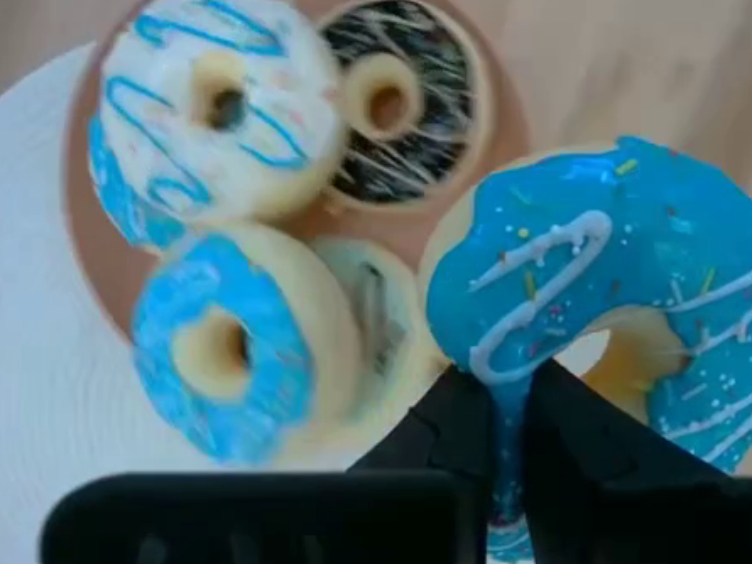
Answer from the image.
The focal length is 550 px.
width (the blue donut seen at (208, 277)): 0.070 metres
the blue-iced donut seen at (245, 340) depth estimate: 0.182 metres
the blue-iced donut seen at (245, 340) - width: 0.076 metres
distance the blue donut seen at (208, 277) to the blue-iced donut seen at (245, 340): 0.024 metres
